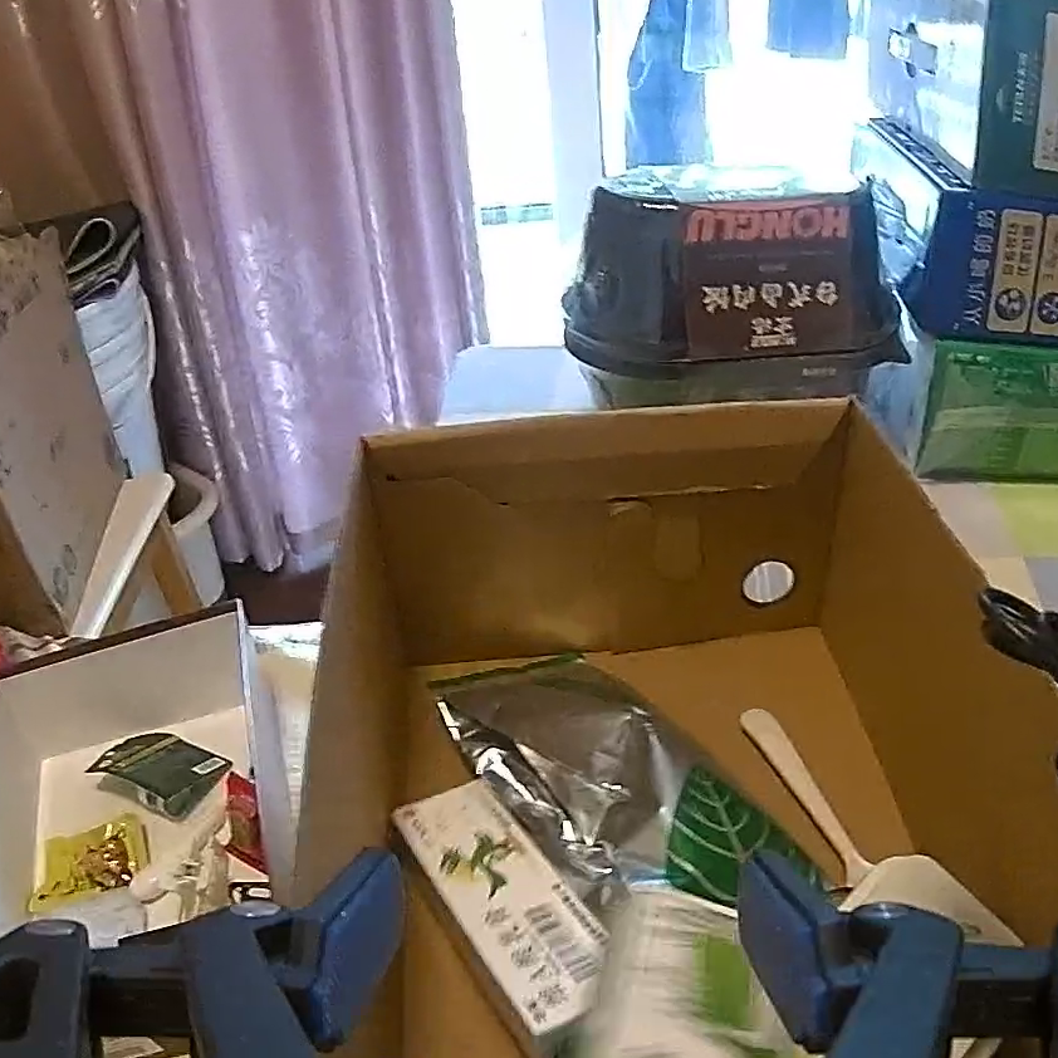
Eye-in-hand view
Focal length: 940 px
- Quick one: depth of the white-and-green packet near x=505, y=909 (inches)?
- 11.9 inches
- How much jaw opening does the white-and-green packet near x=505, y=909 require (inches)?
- 1.6 inches
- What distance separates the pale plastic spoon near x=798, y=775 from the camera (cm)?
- 38.4 centimeters
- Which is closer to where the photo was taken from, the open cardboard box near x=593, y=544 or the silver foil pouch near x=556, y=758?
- The silver foil pouch
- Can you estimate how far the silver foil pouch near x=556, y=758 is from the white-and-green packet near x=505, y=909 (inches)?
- 2.7 inches
